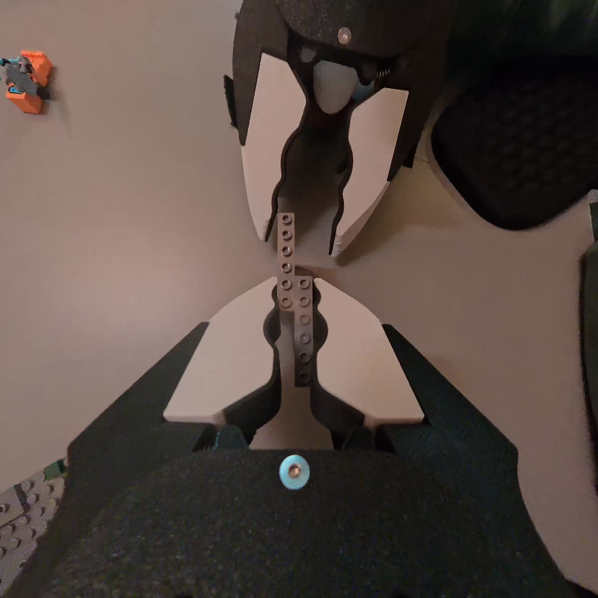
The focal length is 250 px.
Of pixel (x=584, y=105) and the table at (x=129, y=226), which lies nearer to the camera?
A. the table at (x=129, y=226)
B. pixel (x=584, y=105)
A
Estimate how far from the lens pixel (x=544, y=345) is.
A. 9.2 centimetres
B. 4.3 centimetres
C. 19.7 centimetres
D. 2.0 centimetres
C
What's nearer the camera in this picture, pixel (x=274, y=180) or pixel (x=478, y=144)?
A. pixel (x=478, y=144)
B. pixel (x=274, y=180)
B
how far away is pixel (x=187, y=364) from the camera in this shot
A. 3.5 centimetres
B. 7.6 centimetres
C. 1.7 centimetres
D. 0.8 centimetres
B
Between pixel (x=67, y=583) and pixel (x=204, y=149), which is at greater depth?
A. pixel (x=204, y=149)
B. pixel (x=67, y=583)
A
Estimate, in the real 3D scene, the distance from pixel (x=204, y=149) to pixel (x=274, y=180).
A. 13.0 centimetres
B. 9.2 centimetres
B
